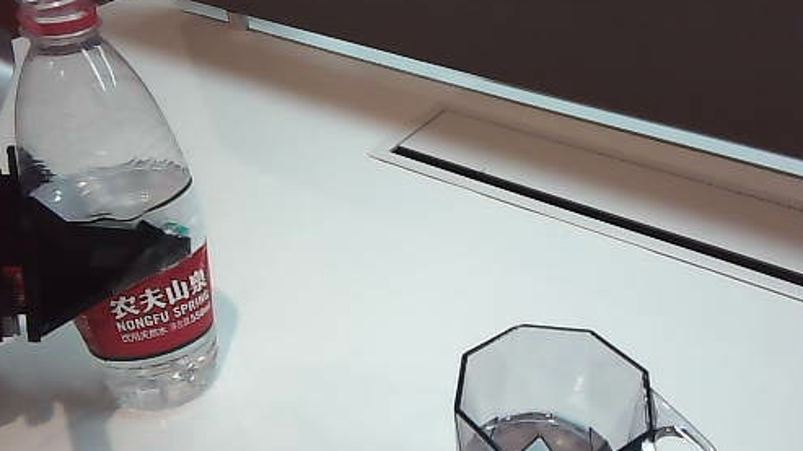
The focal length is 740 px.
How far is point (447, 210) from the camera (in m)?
0.577
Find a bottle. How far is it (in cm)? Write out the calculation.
Pixel: (100, 157)
Edge pixels: (53, 209), (183, 157)
Apparent span = √((183 − 53)² + (209 − 157)²) = 140 px
Real span ≈ 6.4 cm
Distance from the camera = focal length × real span ÷ apparent span = 740 × 6.4 ÷ 140 = 33.8 cm
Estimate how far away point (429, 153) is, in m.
0.641
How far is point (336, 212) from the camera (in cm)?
57.8
